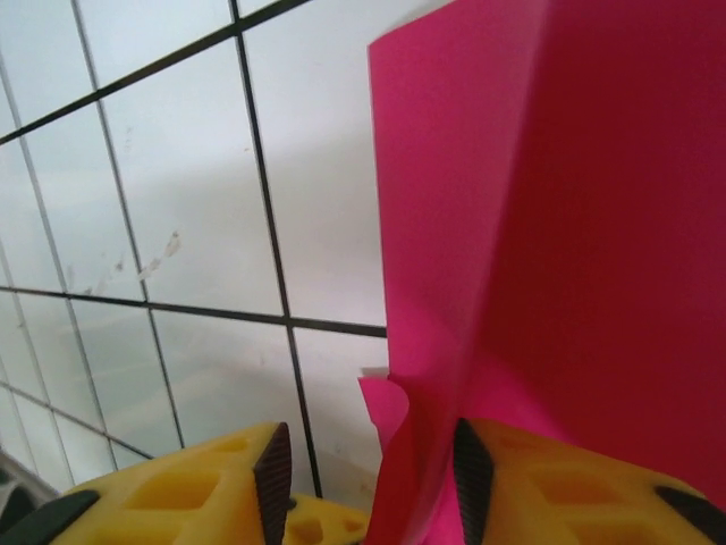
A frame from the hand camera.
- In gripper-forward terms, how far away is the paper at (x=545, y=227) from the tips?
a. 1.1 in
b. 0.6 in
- a
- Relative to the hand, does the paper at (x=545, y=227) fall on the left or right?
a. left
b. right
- b
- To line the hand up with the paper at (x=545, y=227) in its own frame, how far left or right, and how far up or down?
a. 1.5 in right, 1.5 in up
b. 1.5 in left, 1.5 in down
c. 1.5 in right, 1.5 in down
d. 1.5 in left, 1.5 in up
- a
